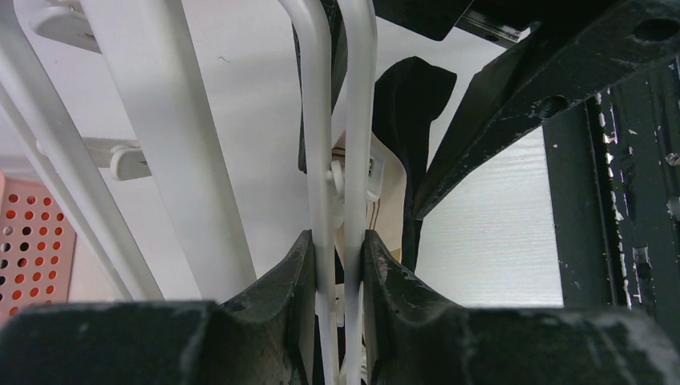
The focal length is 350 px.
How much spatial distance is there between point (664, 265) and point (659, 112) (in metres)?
0.126

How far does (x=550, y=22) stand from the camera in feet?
0.326

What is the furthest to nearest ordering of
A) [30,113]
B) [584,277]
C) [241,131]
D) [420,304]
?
[241,131] → [584,277] → [30,113] → [420,304]

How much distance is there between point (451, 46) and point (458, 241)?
0.183m

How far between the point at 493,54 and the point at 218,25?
0.950ft

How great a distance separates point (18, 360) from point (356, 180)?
0.087 metres

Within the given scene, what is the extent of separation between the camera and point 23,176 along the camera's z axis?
0.404 meters

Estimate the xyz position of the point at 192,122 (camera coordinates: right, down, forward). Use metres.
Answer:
(-0.048, -0.023, 0.109)

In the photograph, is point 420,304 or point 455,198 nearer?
point 420,304

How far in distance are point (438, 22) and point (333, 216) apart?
0.091 meters

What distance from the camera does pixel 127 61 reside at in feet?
0.322

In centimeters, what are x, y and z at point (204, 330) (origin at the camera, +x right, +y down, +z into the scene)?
(-1.3, 1.3, 3.2)

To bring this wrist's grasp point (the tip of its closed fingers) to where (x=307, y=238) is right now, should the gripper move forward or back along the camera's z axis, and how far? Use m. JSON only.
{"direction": "back", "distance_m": 0.030}

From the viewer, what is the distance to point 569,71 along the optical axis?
93 millimetres

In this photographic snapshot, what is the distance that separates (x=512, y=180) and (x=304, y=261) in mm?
258

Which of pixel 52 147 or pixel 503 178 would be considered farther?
pixel 503 178

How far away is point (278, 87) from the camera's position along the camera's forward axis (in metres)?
0.357

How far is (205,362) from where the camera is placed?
3.1cm

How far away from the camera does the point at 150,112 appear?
0.106 metres

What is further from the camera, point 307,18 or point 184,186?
point 184,186

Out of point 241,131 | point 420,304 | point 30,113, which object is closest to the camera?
point 420,304

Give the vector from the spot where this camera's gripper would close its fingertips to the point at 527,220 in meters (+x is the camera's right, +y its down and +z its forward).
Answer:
(0.159, 0.005, 0.149)

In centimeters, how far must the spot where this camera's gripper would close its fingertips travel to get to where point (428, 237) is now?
18.1

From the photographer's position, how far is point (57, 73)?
41.4 centimetres

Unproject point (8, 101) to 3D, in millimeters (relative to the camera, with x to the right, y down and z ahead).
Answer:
(-116, -32, 118)

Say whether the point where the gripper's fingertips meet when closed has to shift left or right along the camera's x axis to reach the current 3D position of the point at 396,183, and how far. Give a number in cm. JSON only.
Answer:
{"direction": "right", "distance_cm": 3.0}

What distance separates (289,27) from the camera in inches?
14.28
